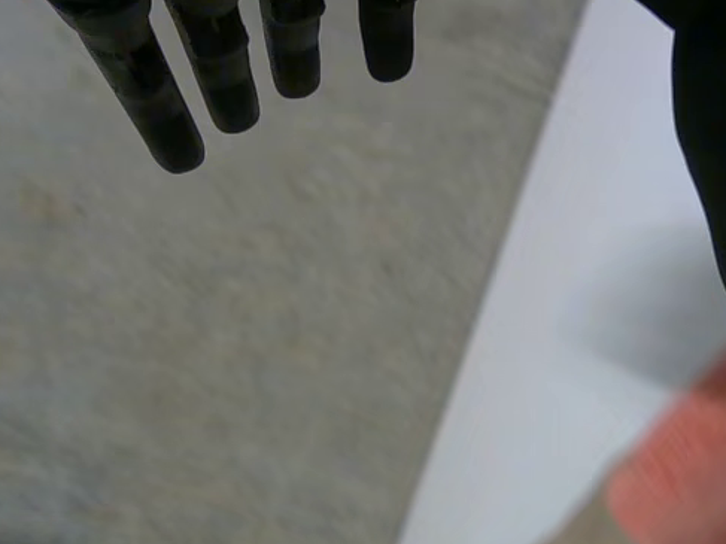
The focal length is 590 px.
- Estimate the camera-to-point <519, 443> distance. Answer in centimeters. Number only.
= 37.6
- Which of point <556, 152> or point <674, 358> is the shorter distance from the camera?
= point <674, 358>
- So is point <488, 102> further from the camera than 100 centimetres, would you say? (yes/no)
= no
